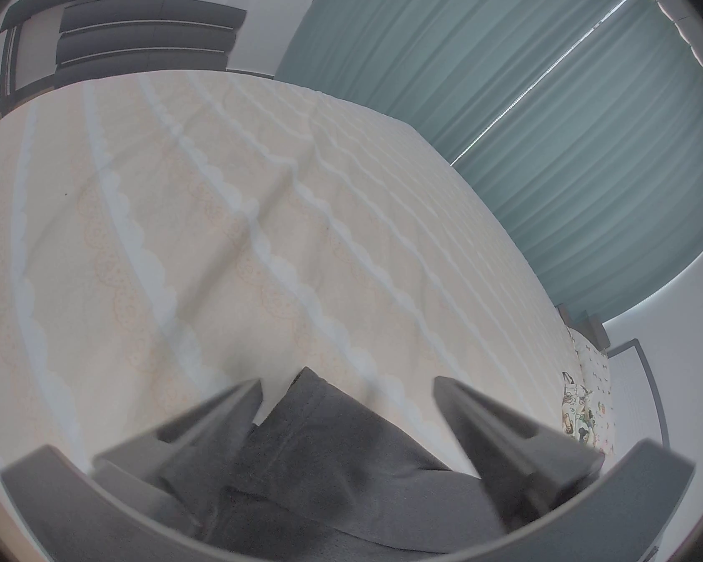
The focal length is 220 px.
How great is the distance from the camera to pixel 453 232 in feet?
1.267

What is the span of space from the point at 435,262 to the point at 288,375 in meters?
0.235

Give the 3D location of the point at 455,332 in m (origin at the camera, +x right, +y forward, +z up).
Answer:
(0.117, 0.228, -0.058)

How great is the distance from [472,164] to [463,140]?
0.553 feet

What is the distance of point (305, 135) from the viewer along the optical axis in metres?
0.264

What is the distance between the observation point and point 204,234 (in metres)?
0.121

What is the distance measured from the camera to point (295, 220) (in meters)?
0.174

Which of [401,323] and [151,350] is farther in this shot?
[401,323]

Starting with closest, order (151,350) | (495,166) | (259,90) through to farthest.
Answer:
1. (151,350)
2. (259,90)
3. (495,166)

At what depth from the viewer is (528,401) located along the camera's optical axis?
26.7cm

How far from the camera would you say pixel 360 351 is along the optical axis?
14.8 cm

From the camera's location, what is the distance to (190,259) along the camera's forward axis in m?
0.109

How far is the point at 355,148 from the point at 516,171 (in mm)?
1322

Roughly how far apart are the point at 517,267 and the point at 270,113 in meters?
0.851

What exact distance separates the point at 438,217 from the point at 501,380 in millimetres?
292

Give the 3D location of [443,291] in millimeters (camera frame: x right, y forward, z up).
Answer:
(113, 255, -13)

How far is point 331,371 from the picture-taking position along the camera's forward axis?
0.129m

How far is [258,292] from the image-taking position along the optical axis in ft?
0.419

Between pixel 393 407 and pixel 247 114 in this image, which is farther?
pixel 247 114

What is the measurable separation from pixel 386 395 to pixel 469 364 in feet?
0.425

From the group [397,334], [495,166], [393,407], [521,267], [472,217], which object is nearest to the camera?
[393,407]

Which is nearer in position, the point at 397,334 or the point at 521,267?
the point at 397,334

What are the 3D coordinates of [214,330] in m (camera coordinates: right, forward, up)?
(-0.074, 0.102, -0.027)
